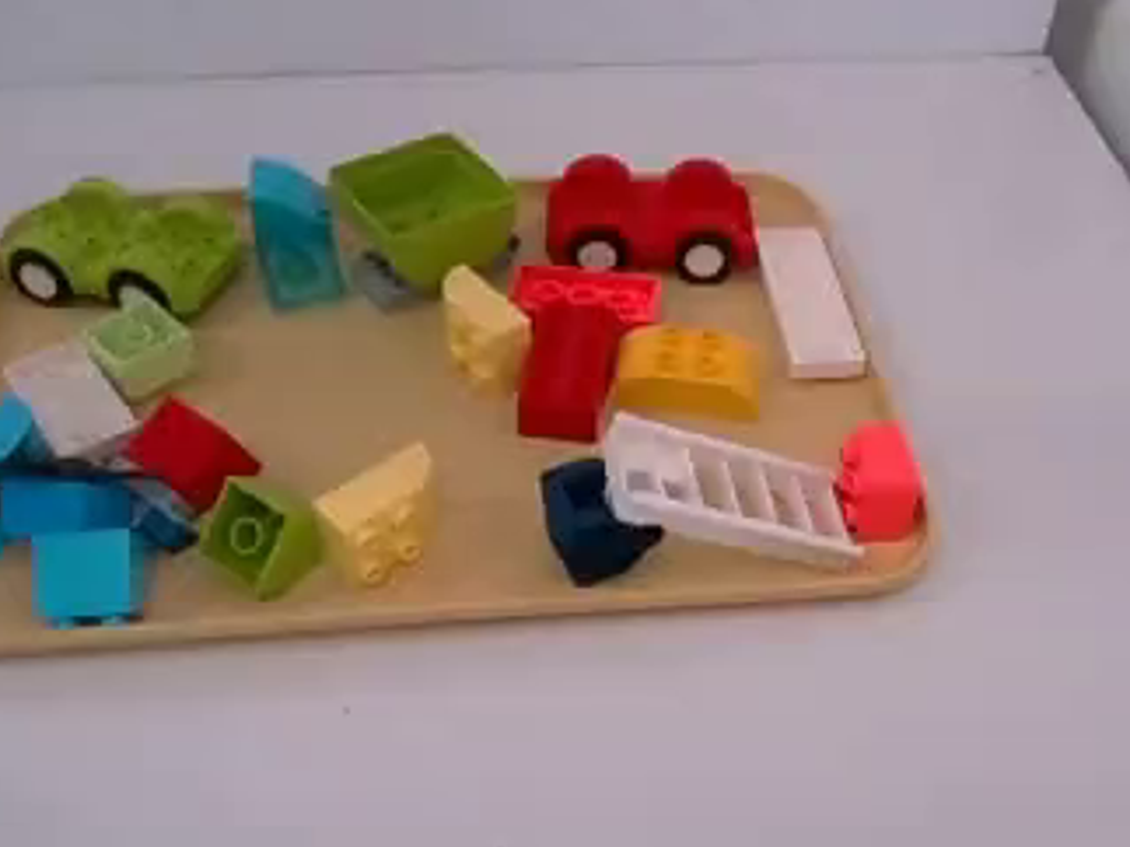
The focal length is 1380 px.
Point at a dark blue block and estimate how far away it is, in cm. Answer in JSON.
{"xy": [596, 544], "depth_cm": 48.6}
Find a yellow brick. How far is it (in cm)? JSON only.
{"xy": [488, 334], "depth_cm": 55.2}
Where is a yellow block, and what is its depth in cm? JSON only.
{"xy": [673, 369], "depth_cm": 55.9}
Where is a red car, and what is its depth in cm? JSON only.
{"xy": [613, 218], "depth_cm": 61.7}
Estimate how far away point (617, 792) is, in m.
0.447
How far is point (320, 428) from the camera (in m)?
0.554
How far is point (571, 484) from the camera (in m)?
0.494
